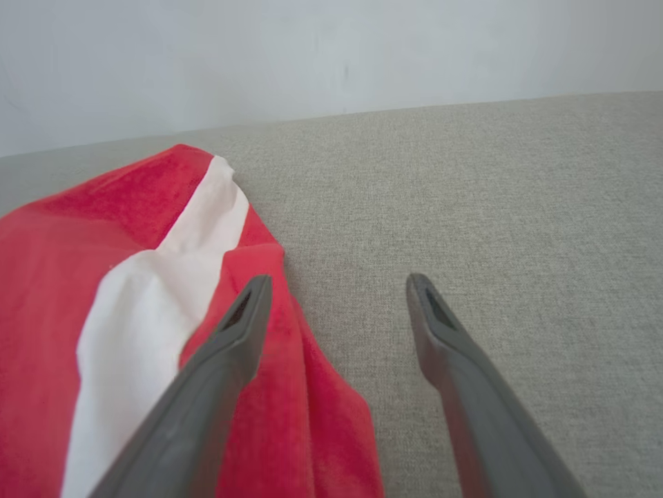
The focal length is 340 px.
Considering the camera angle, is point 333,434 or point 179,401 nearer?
point 179,401

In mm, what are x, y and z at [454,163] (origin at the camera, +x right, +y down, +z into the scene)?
(86, -60, 232)

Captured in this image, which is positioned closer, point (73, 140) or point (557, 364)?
point (557, 364)

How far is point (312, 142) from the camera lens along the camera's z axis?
11.45 inches

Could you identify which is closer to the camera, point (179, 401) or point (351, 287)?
point (179, 401)

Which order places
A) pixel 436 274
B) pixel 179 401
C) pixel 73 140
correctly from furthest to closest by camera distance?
1. pixel 73 140
2. pixel 436 274
3. pixel 179 401

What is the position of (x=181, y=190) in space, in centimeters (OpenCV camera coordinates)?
(-8.0, -3.1, 18.4)

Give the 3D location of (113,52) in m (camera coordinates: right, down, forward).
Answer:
(-0.309, -0.279, 0.479)

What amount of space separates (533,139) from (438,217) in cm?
11.9

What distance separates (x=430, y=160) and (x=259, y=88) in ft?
1.142

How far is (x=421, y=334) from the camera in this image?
0.086 metres

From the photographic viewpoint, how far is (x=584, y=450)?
112mm

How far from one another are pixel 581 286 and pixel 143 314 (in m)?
0.180

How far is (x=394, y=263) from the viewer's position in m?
0.176

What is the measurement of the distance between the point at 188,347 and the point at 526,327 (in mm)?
133

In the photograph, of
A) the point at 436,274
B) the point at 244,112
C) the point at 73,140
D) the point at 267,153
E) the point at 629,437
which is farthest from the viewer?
the point at 73,140

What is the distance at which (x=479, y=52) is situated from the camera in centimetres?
41.4

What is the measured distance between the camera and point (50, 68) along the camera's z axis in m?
0.508

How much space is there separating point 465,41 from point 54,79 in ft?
1.986

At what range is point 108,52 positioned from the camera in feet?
1.574

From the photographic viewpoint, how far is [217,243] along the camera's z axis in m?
0.184

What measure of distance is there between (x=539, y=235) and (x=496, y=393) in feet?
0.456

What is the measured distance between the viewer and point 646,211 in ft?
0.577
